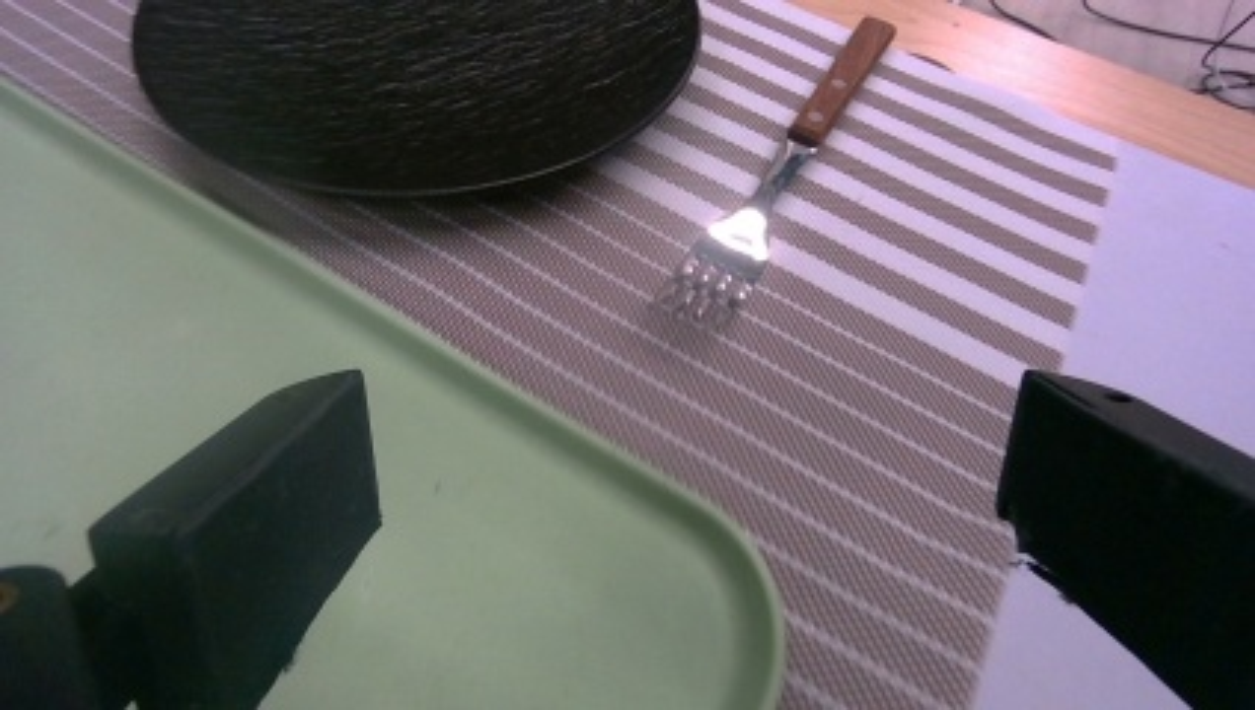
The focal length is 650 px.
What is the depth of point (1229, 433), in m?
0.20
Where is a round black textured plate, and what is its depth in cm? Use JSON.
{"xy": [386, 96], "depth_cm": 23.7}
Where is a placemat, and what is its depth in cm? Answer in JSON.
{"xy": [821, 415], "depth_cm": 18.9}
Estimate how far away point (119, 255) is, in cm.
19.8
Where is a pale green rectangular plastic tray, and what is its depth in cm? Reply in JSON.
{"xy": [554, 587], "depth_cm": 15.6}
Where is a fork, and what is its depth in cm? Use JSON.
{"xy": [702, 294], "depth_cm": 20.9}
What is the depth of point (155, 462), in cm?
16.6
